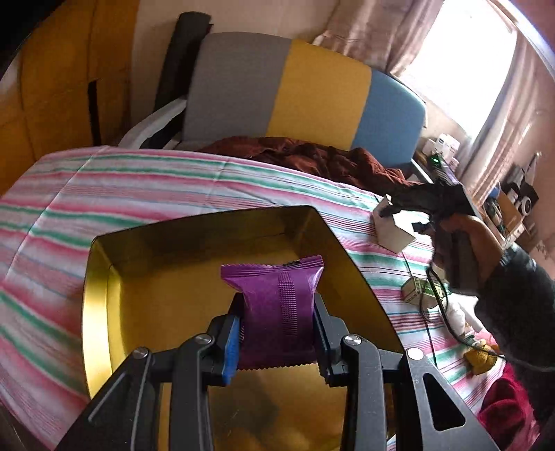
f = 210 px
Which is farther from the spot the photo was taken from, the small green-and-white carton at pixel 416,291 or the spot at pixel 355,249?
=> The spot at pixel 355,249.
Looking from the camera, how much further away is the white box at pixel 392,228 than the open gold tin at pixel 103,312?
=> About 16.0 centimeters.
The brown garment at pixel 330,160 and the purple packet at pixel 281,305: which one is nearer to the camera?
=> The purple packet.
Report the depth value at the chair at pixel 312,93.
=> About 72.1 centimeters.
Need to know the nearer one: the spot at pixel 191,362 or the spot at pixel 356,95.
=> The spot at pixel 191,362.
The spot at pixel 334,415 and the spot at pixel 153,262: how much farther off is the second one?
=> About 6.7 centimeters.
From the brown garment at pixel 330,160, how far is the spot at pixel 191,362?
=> About 82.7 centimeters.
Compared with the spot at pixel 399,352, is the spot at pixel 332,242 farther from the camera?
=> Yes.
